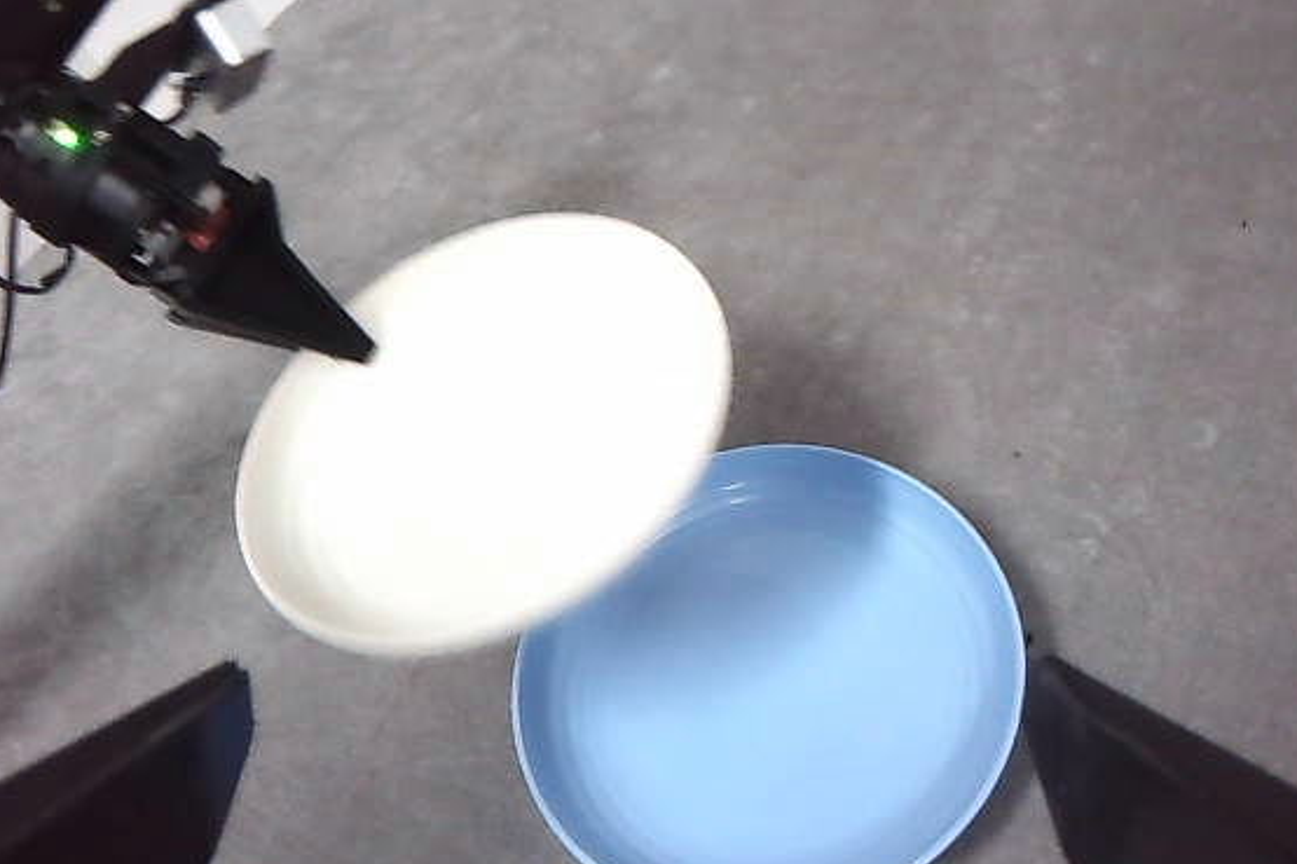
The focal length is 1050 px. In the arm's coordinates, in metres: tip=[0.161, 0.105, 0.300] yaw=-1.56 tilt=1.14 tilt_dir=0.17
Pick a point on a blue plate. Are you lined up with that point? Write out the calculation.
Blue plate: at (771, 689)
Going straight down, the gripper lands: below the picture
Error right in the picture ~ -0.036 m
Error up in the picture ~ 0.149 m
Picture right, in the arm's axes = (cos(yaw), sin(yaw)) = (cos(-1.56), sin(-1.56)) = (0.011, -1.000)
Picture up, in the arm's axes = (-sin(yaw), cos(yaw)) = (1.000, 0.011)
Move = error right * picture right + error up * picture up = -0.036 * (0.011, -1.000) + 0.149 * (1.000, 0.011) = (0.149, 0.038) m
Goal = tip + move = (0.161, 0.105) + (0.149, 0.038) = (0.310, 0.143) m
Length of the move = sqrt(0.149**2 + 0.038**2) = 0.154 m
Lined up (within 0.02 m)? 0.154 >= 0.02, so no
